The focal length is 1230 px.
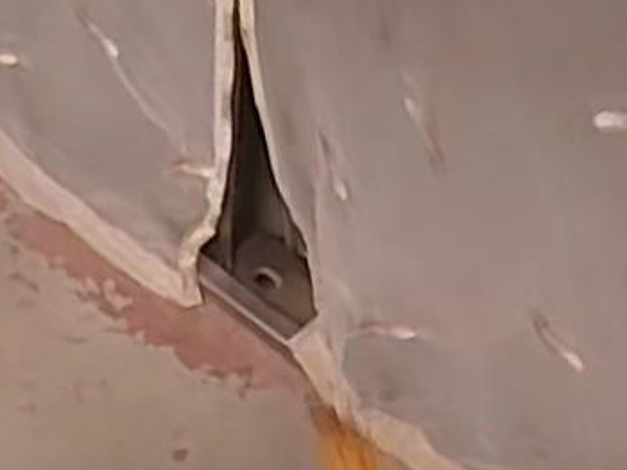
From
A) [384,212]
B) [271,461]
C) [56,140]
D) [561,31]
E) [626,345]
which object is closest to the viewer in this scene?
[561,31]

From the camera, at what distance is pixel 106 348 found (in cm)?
159.7

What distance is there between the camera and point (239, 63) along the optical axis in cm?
135.7

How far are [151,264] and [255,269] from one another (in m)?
0.141

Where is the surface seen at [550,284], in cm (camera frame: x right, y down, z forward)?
(22.1, 4.7, 118.7)

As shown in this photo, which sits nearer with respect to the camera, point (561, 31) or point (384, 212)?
point (561, 31)

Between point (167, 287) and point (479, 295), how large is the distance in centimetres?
51.7

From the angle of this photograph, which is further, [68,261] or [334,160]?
[68,261]

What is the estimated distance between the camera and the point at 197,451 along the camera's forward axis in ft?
4.911

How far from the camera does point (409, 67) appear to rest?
1.127 metres

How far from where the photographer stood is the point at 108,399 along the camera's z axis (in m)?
1.545

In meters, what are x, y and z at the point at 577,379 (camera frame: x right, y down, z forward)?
(0.259, 0.143, 1.245)

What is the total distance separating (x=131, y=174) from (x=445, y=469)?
54.5cm

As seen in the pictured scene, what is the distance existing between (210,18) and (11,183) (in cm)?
54.3

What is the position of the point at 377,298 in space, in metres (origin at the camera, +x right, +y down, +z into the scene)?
(0.070, 0.071, 1.386)

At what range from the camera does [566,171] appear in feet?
3.519

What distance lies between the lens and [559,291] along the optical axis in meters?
1.189

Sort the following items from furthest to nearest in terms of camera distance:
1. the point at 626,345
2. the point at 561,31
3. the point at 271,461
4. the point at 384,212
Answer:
the point at 271,461, the point at 384,212, the point at 626,345, the point at 561,31

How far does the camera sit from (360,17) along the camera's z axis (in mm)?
1136

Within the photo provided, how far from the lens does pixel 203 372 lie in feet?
5.099

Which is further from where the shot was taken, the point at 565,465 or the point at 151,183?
the point at 151,183

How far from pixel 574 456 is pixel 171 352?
0.532 m

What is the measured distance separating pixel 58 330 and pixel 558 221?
758 millimetres
